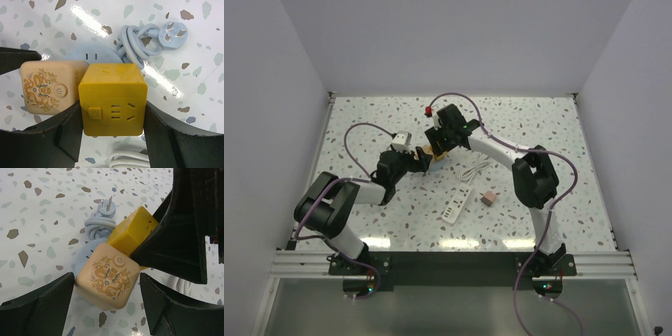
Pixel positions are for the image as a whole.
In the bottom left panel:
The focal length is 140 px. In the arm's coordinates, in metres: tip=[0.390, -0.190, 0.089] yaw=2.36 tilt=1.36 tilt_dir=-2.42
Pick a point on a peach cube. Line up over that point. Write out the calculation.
Peach cube: at (105, 276)
Where the gripper would land: (106, 275)
Offset right in the picture ≈ -0.005 m
Offset up in the picture ≈ -0.005 m
Picture right, in the arm's axes = (cos(yaw), sin(yaw)) = (cos(2.36), sin(2.36)) = (-0.710, 0.704)
Picture up, in the arm's axes = (-sin(yaw), cos(yaw)) = (-0.704, -0.710)
Move = offset right * picture right + offset up * picture up = -0.005 * (-0.710, 0.704) + (-0.005) * (-0.704, -0.710) = (0.007, 0.000) m
Target = tip + move = (0.390, -0.190) + (0.007, 0.000) = (0.397, -0.190) m
Distance to move = sqrt(0.007^2 + 0.000^2) = 0.007 m
Lined up before moving (within 0.02 m)? 0.007 < 0.02, so yes
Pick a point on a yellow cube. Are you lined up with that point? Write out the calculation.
Yellow cube: at (134, 231)
Where the gripper would land: (106, 275)
Offset right in the picture ≈ 0.024 m
Offset up in the picture ≈ 0.047 m
Picture right, in the arm's axes = (cos(yaw), sin(yaw)) = (cos(2.36), sin(2.36)) = (-0.710, 0.704)
Picture up, in the arm's axes = (-sin(yaw), cos(yaw)) = (-0.704, -0.710)
Move = offset right * picture right + offset up * picture up = 0.024 * (-0.710, 0.704) + 0.047 * (-0.704, -0.710) = (-0.050, -0.016) m
Target = tip + move = (0.390, -0.190) + (-0.050, -0.016) = (0.340, -0.206) m
Distance to move = sqrt((-0.050)^2 + (-0.016)^2) = 0.052 m
Lined up (within 0.02 m)? 0.052 >= 0.02, so no
